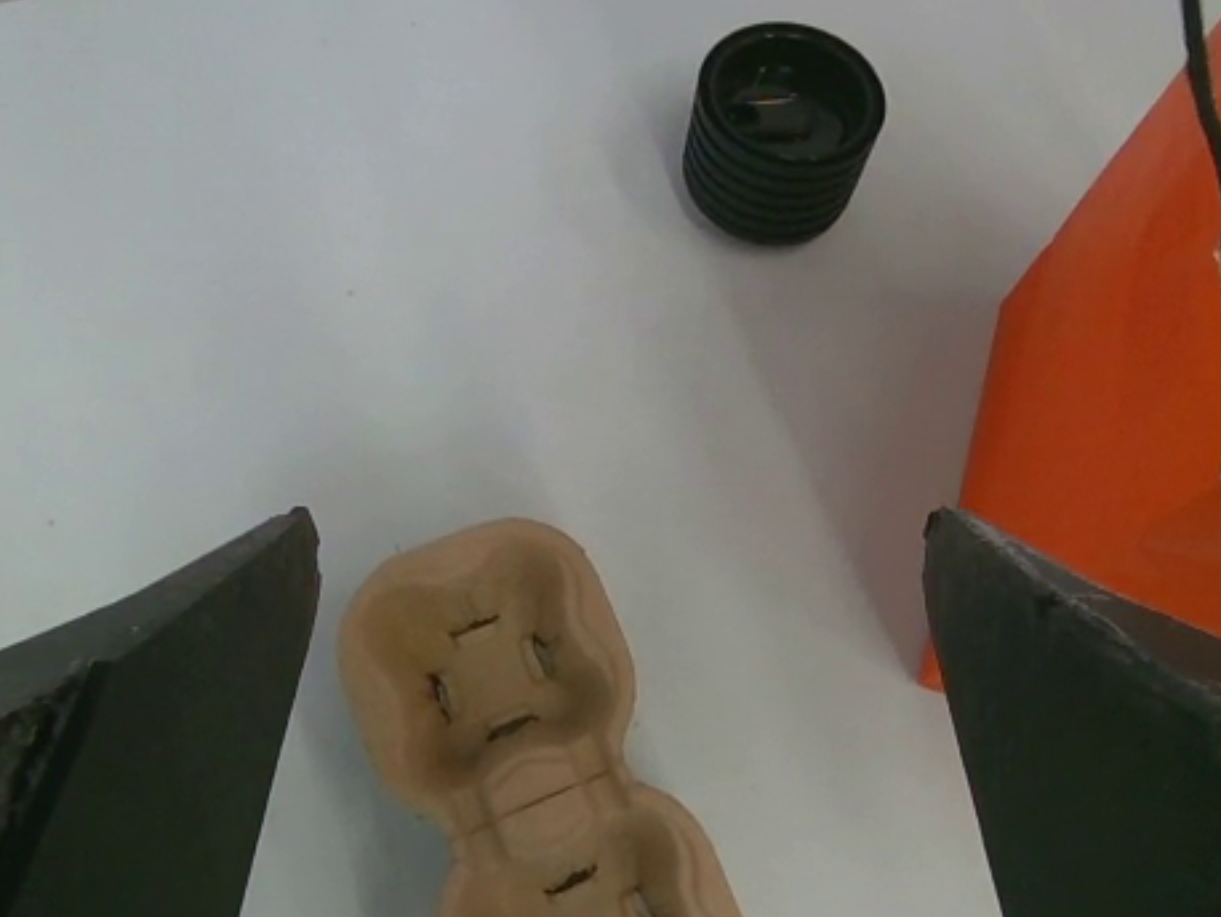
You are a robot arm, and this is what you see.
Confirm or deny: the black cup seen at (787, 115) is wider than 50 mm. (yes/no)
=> yes
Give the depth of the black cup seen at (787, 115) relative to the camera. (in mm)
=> roughly 511 mm
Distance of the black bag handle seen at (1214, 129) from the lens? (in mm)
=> roughly 288 mm
